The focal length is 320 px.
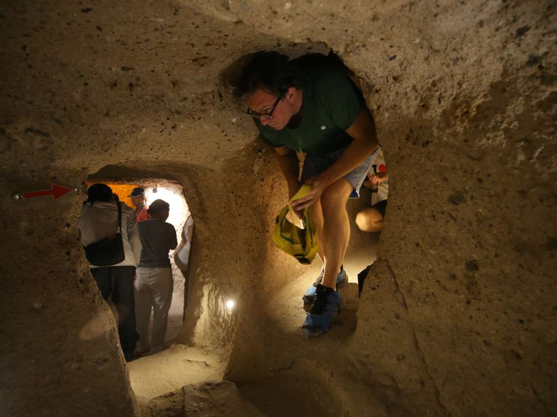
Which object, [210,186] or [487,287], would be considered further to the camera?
[210,186]

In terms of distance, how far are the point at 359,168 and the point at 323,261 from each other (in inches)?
26.7

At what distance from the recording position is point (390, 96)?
4.05 feet

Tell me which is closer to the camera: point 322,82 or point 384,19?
point 384,19

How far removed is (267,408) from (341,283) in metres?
0.84

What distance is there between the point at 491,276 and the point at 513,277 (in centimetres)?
6

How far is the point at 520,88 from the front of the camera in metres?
0.94

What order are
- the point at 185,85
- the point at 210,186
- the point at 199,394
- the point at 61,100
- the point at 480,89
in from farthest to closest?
the point at 210,186
the point at 199,394
the point at 185,85
the point at 61,100
the point at 480,89

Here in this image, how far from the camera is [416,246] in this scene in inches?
48.9

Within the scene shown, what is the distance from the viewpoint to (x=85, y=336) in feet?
4.21

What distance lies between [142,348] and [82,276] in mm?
3106

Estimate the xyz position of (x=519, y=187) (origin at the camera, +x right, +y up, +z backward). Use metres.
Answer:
(0.72, 0.06, -0.97)

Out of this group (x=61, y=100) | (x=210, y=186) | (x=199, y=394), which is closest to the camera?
(x=61, y=100)

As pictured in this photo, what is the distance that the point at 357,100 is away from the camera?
1547mm

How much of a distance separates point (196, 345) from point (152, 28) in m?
2.33

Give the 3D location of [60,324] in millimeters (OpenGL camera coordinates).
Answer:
(-819, -438, -1229)

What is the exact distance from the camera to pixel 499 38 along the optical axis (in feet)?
3.10

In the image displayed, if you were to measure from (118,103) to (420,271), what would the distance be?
1366mm

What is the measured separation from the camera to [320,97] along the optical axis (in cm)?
161

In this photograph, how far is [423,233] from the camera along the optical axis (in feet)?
3.98

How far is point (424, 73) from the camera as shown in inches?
44.1

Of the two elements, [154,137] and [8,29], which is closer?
[8,29]

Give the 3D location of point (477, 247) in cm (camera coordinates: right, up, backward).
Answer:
(66, -13, -107)
